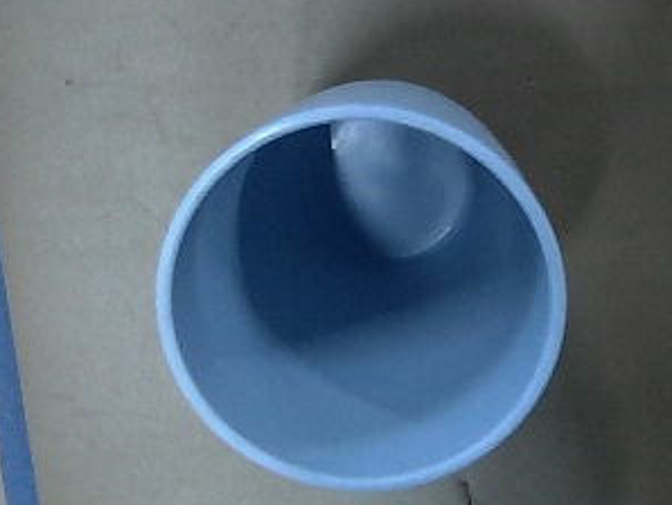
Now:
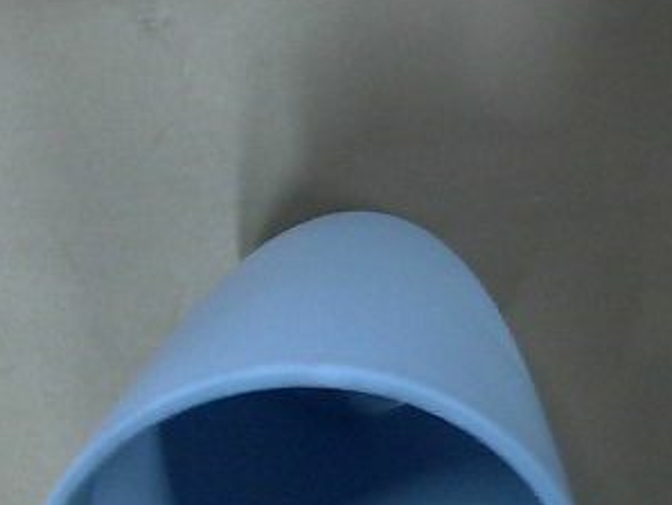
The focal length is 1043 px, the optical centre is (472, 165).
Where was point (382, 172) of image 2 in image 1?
[408, 59]
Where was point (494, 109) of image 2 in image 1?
[498, 9]
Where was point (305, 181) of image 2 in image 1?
[347, 65]
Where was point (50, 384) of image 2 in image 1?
[137, 230]
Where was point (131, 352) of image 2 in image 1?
hidden
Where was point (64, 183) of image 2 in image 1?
[157, 63]
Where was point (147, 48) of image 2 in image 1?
out of view
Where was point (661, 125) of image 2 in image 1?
[630, 24]
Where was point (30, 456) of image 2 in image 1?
[117, 292]
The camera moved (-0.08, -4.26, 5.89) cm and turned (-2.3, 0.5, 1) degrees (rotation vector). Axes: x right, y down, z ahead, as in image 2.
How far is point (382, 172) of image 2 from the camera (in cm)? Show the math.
In image 1: (408, 59)
Lens distortion: small
With the camera's turn undone = (408, 59) rotated by (2.3, -0.5, -1) degrees = (396, 18)
Disparity in y = 18 − 172 = -154 px
Pixels from centre = 18 − 165 = -147 px
Depth = (focal length × move down − pixels from centre × move ahead) ÷ disparity = (1043 × (-4.26) − (-147) × 5.89) ÷ (-154) = (-4443.18 − (-865.83)) ÷ (-154) = -3577.35 ÷ (-154) = 23.2 cm
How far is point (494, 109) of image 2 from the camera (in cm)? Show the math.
In image 1: (498, 9)
Lens distortion: small
With the camera's turn undone = (498, 9) rotated by (2.3, -0.5, -1) degrees = (486, -34)
Disparity in y = -34 − 109 = -143 px
Pixels from centre = -34 − 165 = -199 px
Depth = (focal length × move down − pixels from centre × move ahead) ÷ disparity = (1043 × (-4.26) − (-199) × 5.89) ÷ (-143) = (-4443.18 − (-1172.11)) ÷ (-143) = -3271.07 ÷ (-143) = 22.9 cm
